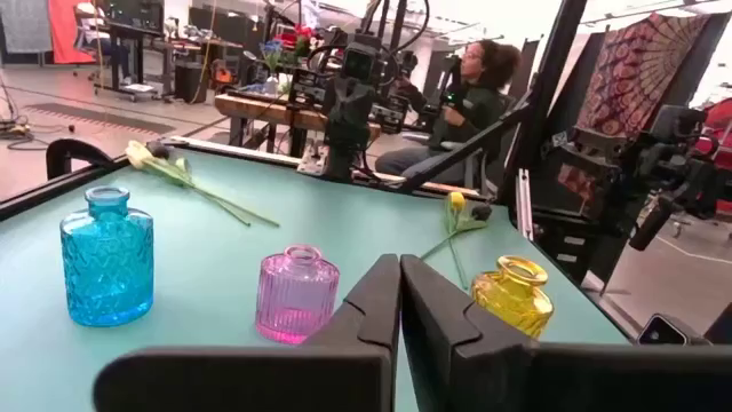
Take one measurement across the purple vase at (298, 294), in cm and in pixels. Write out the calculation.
Physical span ≈ 6.6 cm
Edges: (259, 289), (334, 299)
Span in pixels = √((334 - 259)² + (299 - 289)²) = 76 px
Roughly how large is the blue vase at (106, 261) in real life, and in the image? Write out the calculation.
Physical span ≈ 11.7 cm
Edges: (106, 187), (106, 325)
Span in pixels = 325 - 187 = 138 px
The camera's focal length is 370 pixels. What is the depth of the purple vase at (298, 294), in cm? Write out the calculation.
Depth = focal length × physical span / span in pixels = 370 × 6.6 / 76 = 32.1 cm
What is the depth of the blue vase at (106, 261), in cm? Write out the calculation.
Depth = focal length × physical span / span in pixels = 370 × 11.7 / 138 = 31.4 cm
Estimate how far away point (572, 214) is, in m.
0.832
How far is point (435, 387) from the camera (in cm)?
7.2
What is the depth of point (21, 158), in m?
2.717
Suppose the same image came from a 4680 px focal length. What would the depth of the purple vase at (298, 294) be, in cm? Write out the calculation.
Depth = focal length × physical span / span in pixels = 4680 × 6.6 / 76 = 406.4 cm
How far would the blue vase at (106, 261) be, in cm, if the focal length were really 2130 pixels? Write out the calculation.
Depth = focal length × physical span / span in pixels = 2130 × 11.7 / 138 = 180.6 cm
